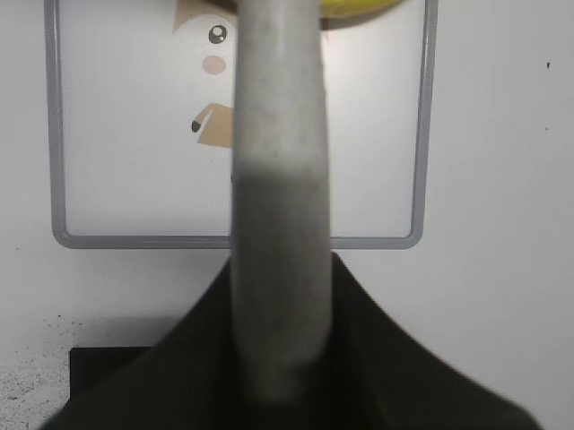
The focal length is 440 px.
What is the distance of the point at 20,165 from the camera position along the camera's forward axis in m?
0.259

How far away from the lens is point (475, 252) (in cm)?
28.3

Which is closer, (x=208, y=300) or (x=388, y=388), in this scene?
(x=388, y=388)

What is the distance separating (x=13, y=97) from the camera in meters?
0.254

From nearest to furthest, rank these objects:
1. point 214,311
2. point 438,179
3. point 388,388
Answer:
point 388,388 → point 214,311 → point 438,179

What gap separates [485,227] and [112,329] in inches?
9.55

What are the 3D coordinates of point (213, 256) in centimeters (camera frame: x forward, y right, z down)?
(27.4, -4.7, 3.6)

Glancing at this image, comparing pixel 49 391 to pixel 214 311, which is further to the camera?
pixel 49 391

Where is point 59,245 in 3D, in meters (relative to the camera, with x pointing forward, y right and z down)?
(0.267, -0.138, 0.028)

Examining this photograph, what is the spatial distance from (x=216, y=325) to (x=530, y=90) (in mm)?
263

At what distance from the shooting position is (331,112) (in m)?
0.263

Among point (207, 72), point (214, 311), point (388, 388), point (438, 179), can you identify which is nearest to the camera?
point (388, 388)

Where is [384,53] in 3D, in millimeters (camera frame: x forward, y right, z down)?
(261, 56, -86)

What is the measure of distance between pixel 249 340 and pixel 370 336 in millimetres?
24

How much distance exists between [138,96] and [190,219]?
0.254ft

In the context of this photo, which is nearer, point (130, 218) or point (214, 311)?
point (214, 311)

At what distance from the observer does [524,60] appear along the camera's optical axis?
26.9cm

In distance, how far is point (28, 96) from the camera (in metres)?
0.254

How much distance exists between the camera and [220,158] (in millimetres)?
261

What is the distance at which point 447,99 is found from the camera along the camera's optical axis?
0.270 m

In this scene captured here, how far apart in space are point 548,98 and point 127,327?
296 millimetres

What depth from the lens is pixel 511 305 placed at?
0.289 m

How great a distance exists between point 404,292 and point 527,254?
0.271 feet
